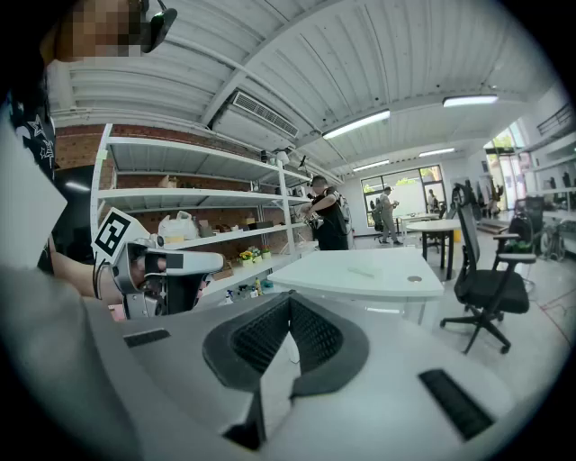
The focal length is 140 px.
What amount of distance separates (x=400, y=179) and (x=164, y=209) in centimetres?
703.8

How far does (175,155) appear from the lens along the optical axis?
99.4 centimetres

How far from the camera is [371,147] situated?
3300mm

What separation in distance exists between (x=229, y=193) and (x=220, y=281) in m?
0.883

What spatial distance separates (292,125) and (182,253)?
261.8 centimetres

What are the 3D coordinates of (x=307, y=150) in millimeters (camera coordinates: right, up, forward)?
(476, 2107, 3430)

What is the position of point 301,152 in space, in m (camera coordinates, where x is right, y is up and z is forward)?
(0.332, 2.088, 3.501)

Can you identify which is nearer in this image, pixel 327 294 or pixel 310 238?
pixel 327 294

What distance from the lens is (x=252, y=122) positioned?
169.7cm

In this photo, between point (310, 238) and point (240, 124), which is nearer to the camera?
point (240, 124)

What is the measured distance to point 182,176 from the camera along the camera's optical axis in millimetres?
1407

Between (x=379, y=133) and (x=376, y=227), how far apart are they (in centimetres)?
319.0

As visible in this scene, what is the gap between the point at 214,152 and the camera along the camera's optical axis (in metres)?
1.165

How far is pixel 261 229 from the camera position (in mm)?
1578

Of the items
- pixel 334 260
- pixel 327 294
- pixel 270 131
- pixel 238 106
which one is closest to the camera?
pixel 327 294

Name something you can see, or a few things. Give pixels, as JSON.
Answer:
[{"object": "round grommet", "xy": [413, 279]}]

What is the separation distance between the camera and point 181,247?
90.9cm

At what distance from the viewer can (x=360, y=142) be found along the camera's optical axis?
3.087m
